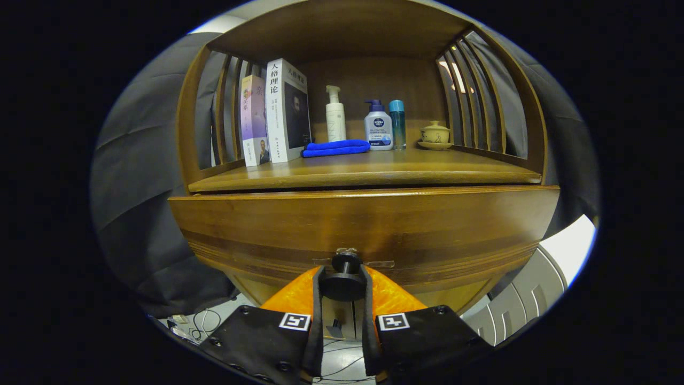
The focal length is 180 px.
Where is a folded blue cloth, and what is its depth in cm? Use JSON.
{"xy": [335, 148], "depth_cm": 33.0}
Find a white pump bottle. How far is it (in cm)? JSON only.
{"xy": [335, 115], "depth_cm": 35.8}
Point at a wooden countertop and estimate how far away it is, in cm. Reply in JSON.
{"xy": [369, 171], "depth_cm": 15.5}
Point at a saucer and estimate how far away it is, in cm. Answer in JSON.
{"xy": [435, 145], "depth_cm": 34.7}
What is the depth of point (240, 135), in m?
0.319
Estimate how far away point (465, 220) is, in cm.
11.9
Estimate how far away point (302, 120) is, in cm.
36.6
